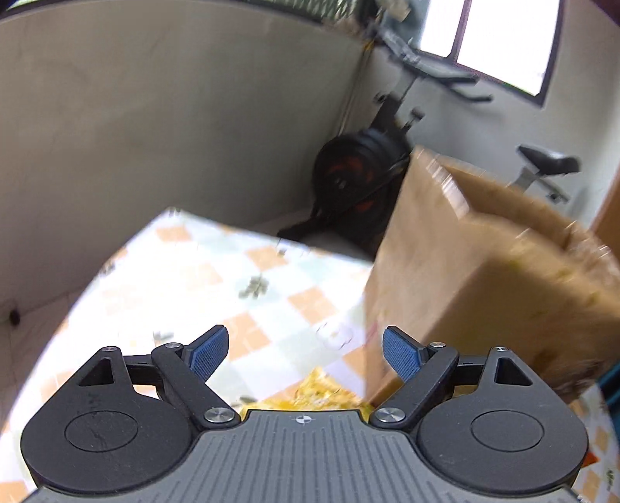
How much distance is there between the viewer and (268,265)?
0.37 metres

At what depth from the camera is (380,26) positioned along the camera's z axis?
2.715 ft

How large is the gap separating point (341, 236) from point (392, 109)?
0.66 meters

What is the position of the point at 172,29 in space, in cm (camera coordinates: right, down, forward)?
(-40.7, -69.9, 59.7)

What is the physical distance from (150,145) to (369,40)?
3.807ft

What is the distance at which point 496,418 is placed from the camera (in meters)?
0.05

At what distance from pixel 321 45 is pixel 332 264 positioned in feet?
3.77

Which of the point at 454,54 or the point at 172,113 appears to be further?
the point at 454,54

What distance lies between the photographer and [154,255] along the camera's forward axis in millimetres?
332

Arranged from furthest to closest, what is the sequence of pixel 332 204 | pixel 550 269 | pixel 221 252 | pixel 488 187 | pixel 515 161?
1. pixel 332 204
2. pixel 515 161
3. pixel 221 252
4. pixel 488 187
5. pixel 550 269

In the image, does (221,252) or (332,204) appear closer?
(221,252)

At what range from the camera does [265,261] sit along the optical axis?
37.1 cm

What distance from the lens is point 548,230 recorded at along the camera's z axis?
11.26 inches

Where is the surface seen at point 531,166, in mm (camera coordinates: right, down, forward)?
(750, -312, 717)

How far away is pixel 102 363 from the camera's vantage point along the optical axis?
0.247 feet

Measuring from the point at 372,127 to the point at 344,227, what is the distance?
499mm

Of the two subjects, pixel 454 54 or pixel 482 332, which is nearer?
pixel 482 332

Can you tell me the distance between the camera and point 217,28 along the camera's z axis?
0.70 m

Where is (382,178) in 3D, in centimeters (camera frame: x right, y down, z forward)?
(30.2, -33.0, 111.6)

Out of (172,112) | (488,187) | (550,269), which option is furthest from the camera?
(172,112)

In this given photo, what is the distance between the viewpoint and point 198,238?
1.241 ft

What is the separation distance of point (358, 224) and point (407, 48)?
2.767 ft

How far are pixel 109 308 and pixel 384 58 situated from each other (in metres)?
1.50
